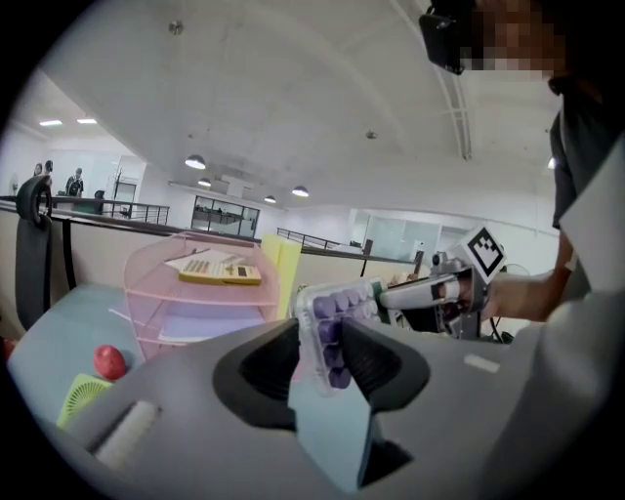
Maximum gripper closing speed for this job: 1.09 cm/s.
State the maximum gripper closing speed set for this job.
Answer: 1.09 cm/s
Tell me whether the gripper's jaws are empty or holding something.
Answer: Holding something
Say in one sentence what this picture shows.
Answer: A black-jawed gripper holds a clear plastic pack with purple contents above a table in a bright, open indoor space.
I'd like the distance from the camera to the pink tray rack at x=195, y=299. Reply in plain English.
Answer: Looks like 0.5 feet.
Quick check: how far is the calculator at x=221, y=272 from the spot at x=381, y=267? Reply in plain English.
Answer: Just about 4.9 feet.
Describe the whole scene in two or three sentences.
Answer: A gripper with black jaws is holding a clear pack of purple pieces in front of a desk with a pink tiered rack, a red round object and a green basket-like item. On the right, a person in a dark top has an arm near another device bearing a black-and-white square marker. Behind them is a large white room with hanging lamps, railings and a few people far off on the left.
